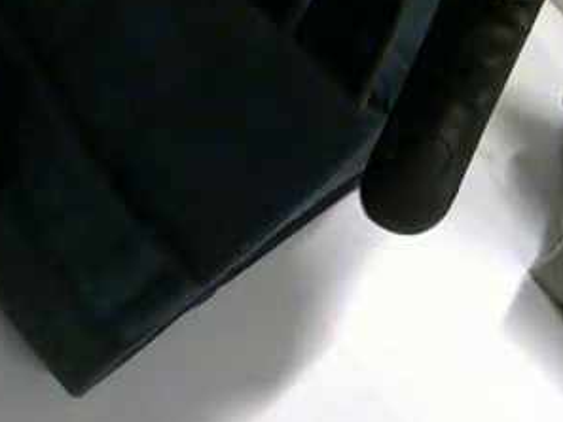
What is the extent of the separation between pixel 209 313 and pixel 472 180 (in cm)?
15.3

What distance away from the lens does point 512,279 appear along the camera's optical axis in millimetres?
249

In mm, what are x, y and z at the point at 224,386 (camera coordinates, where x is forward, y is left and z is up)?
(141, 11, -33)

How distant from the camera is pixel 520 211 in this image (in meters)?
0.285

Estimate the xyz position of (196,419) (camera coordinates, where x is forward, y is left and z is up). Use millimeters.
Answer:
(132, 15, -37)

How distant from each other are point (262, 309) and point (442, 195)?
0.054m

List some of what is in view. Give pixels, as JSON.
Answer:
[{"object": "shorts", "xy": [16, 86]}]

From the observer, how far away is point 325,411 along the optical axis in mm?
156

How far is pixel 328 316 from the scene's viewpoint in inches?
6.89

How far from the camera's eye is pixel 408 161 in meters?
0.120

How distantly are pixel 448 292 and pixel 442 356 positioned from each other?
0.026m

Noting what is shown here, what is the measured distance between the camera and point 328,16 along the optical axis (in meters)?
0.130

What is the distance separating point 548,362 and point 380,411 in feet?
0.278

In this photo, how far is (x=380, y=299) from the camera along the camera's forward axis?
0.631 ft

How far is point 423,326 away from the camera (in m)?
0.198
